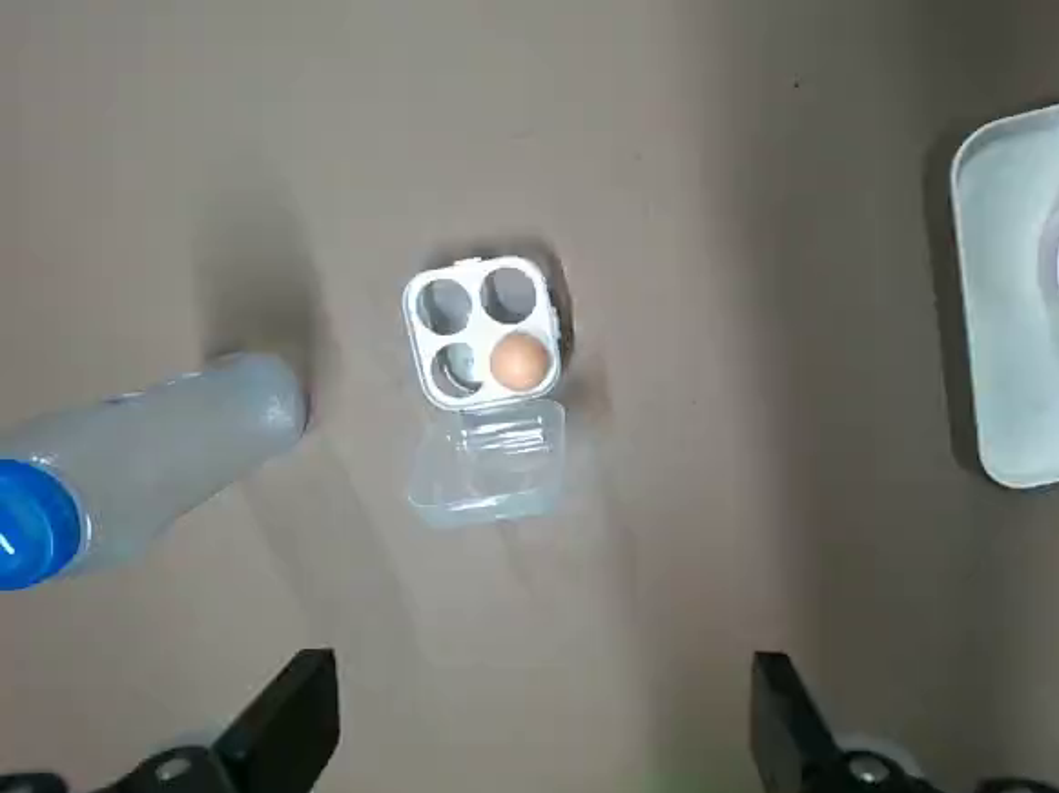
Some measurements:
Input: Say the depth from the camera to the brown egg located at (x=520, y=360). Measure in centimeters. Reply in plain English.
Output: In this image, the depth of the brown egg located at (x=520, y=360) is roughly 48.4 centimeters.
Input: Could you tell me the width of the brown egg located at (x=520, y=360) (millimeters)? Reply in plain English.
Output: To grasp the brown egg located at (x=520, y=360), the gripper must open about 40 millimeters.
